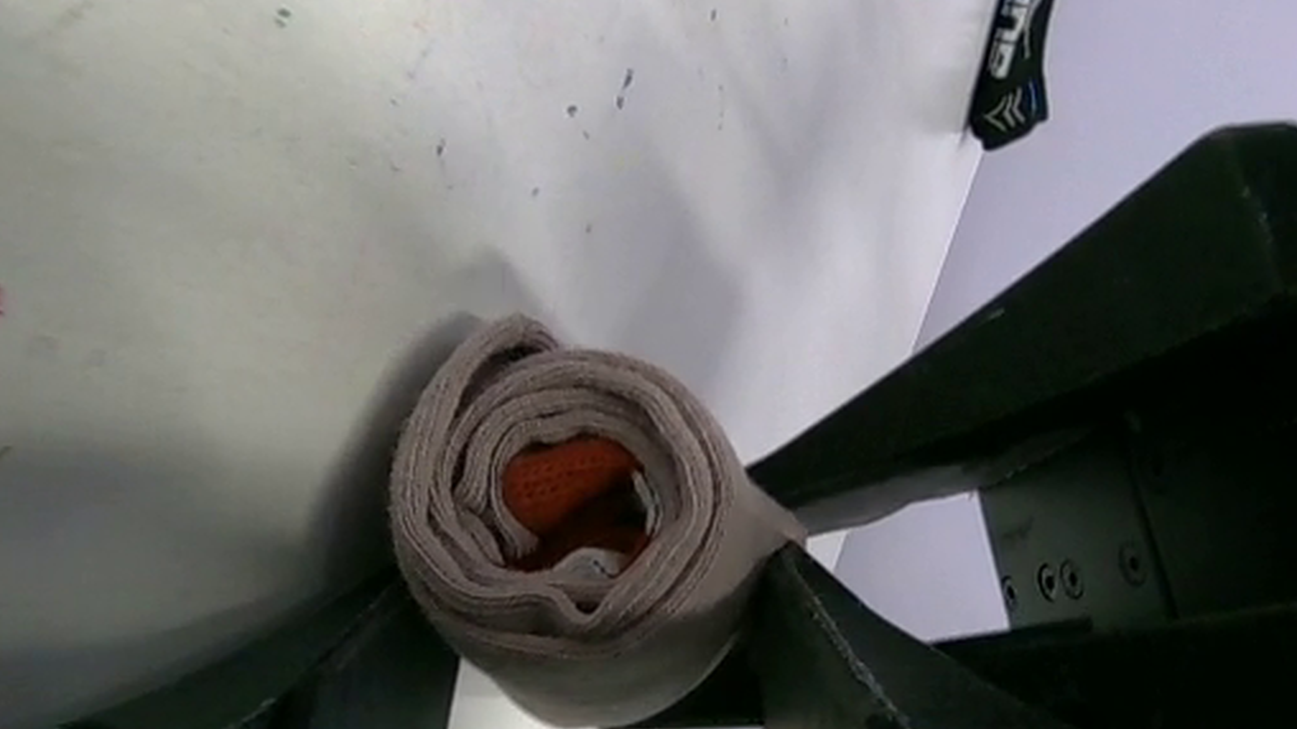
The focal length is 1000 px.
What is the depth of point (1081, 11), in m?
0.61
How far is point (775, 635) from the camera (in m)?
0.13
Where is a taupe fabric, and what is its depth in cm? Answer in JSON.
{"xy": [584, 648], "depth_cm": 12.0}
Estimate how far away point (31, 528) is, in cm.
8.4
